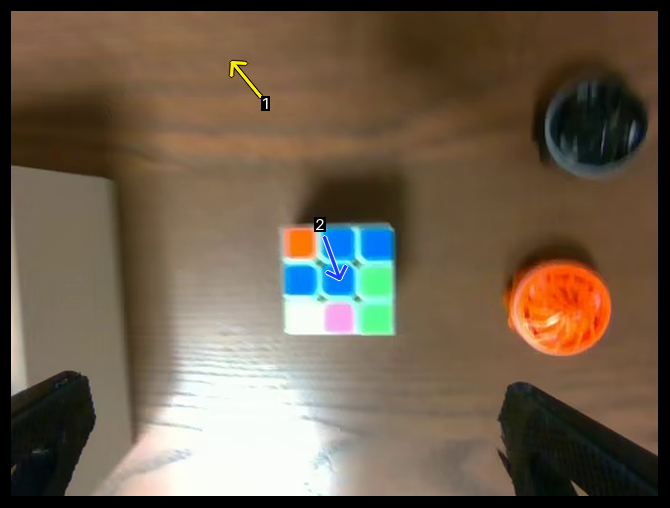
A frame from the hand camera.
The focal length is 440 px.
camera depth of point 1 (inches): 10.6
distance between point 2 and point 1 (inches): 6.1
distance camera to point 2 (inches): 8.8
